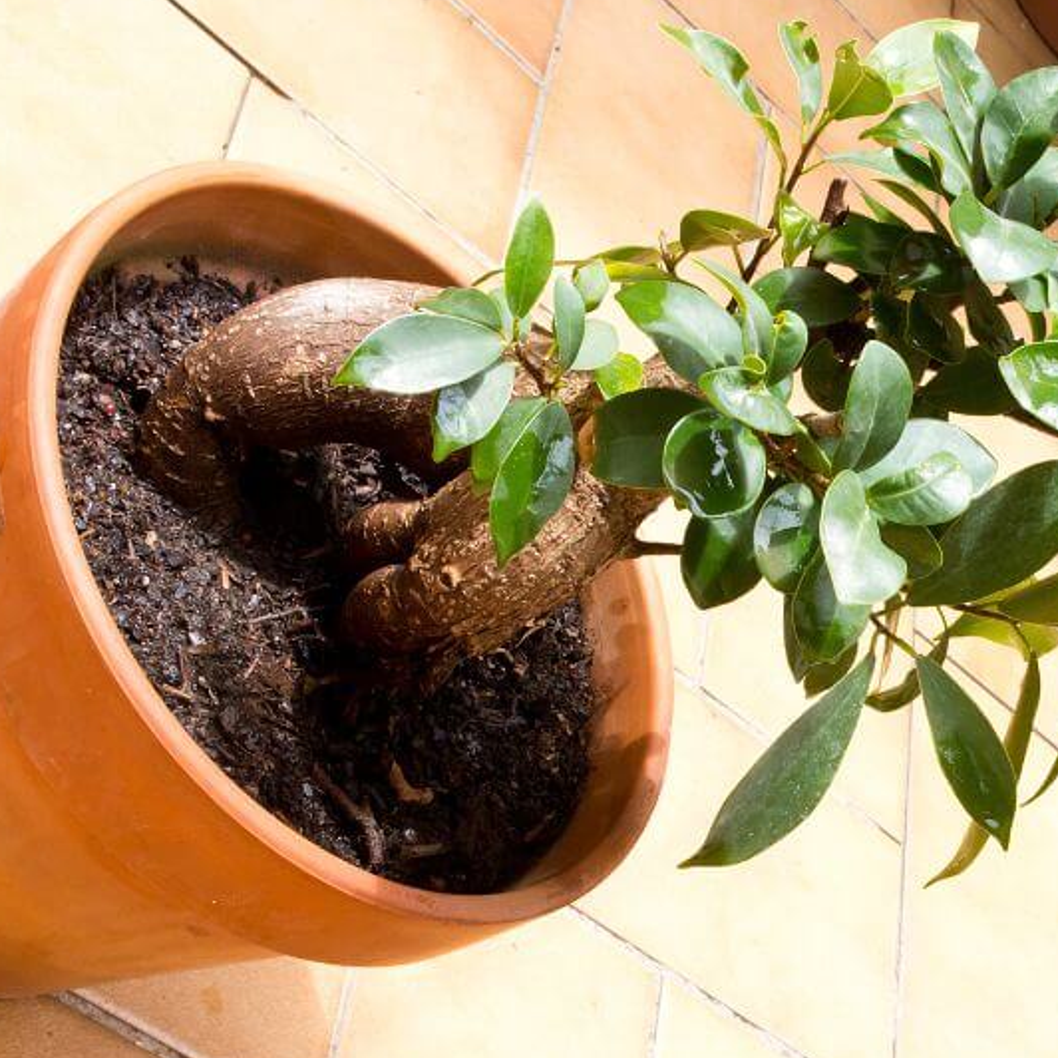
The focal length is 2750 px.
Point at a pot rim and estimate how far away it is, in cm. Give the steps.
Location: (140, 685)
Opposite edges: (74, 227), (526, 913)
Apparent size = sqrt((526 - 74)^2 + (913 - 227)^2) = 822 px
True size ≈ 18.1 cm
Distance = focal length * true size / apparent size = 2750 * 18.1 / 822 = 60.6 cm
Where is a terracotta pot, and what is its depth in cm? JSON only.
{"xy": [58, 722], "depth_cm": 59.0}
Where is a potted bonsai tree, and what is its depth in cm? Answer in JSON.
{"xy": [557, 480], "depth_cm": 59.4}
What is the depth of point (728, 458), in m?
0.56
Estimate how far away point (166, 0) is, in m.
0.89
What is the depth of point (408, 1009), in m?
0.80
